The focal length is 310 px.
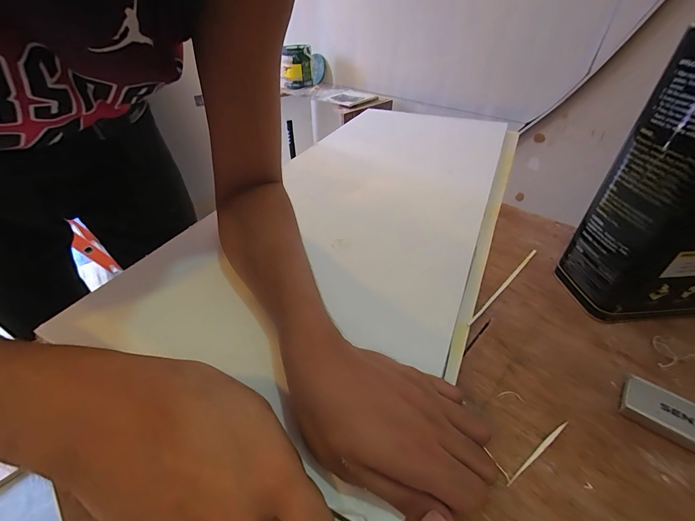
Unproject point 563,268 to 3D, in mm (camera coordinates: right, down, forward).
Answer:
(246, 9, 356)

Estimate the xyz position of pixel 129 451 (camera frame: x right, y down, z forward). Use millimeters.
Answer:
(-99, 87, 143)

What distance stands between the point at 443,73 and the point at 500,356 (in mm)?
1387

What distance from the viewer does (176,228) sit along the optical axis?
0.559 meters

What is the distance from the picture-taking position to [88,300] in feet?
1.064

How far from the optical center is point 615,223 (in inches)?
11.30

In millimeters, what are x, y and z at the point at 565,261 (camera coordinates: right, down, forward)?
(246, 1, 353)

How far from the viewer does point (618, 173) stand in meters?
0.281

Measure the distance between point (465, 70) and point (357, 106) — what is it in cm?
46.5

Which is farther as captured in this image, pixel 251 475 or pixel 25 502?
pixel 25 502

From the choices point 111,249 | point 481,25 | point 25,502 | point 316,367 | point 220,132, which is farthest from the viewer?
point 481,25

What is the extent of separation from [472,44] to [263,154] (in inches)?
50.58

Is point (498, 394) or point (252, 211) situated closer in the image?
point (498, 394)

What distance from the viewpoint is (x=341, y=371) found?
21.5 cm

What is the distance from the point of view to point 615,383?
27.0 centimetres

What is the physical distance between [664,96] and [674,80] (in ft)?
0.037

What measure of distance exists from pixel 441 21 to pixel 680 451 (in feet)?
4.825

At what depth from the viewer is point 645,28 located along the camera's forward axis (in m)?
0.899

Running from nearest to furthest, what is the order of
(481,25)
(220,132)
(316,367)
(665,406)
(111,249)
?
(316,367) < (665,406) < (220,132) < (111,249) < (481,25)

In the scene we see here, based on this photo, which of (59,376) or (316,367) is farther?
(316,367)

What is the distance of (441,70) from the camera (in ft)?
4.364

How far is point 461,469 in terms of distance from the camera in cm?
18.9

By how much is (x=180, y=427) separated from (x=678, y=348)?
41.1 centimetres
